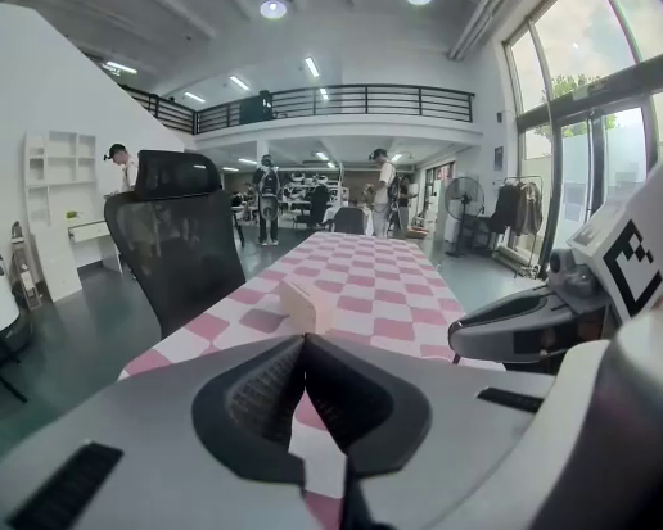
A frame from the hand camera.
The range from the camera to point (351, 212) is 9.3 feet.
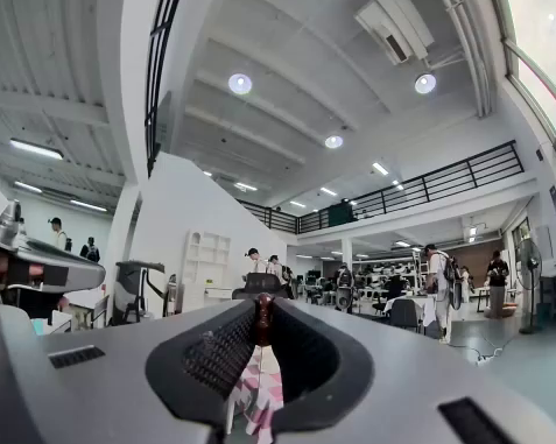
The range from the camera to point (366, 228) is 19.9 feet.
